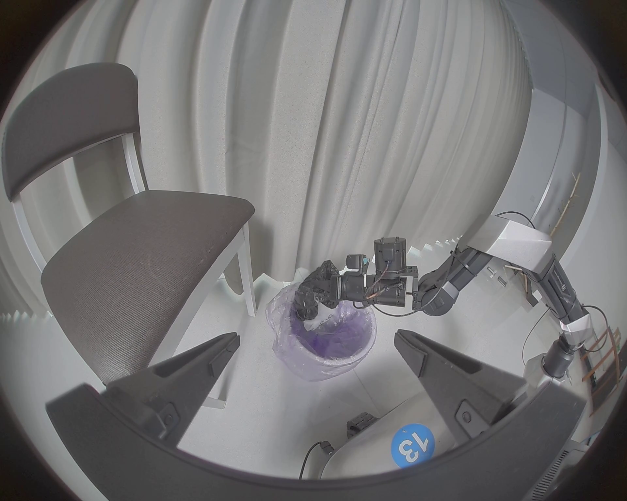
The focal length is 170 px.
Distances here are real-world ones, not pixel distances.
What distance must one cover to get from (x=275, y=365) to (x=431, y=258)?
1.30 metres

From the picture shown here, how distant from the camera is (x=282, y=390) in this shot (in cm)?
41.8

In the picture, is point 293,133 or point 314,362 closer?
point 314,362

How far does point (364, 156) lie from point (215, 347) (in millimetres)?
600

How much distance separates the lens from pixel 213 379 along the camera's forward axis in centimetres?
6.3

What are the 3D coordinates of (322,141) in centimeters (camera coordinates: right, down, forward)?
(3.1, -34.5, 47.2)

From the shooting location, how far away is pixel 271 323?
430mm

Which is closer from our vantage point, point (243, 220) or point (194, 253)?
point (194, 253)

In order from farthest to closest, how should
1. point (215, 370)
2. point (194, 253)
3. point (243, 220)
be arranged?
1. point (243, 220)
2. point (194, 253)
3. point (215, 370)

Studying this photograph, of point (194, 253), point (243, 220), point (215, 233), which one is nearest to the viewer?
point (194, 253)

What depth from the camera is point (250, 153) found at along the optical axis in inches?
15.53

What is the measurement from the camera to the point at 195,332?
49.0cm

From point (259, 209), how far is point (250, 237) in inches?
3.98

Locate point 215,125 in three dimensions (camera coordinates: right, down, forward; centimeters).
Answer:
(-21.7, -28.3, 29.4)

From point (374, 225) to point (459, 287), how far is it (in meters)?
0.55

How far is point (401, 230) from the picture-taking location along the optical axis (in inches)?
35.40

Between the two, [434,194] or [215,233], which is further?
[434,194]

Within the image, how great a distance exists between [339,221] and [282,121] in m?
0.40

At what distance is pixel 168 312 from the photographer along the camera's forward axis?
141 mm

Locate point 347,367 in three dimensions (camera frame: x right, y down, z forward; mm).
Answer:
(79, 262, 333)

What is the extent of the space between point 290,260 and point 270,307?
0.26 m

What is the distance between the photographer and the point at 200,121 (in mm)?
322

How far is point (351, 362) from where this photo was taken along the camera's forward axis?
0.32 meters
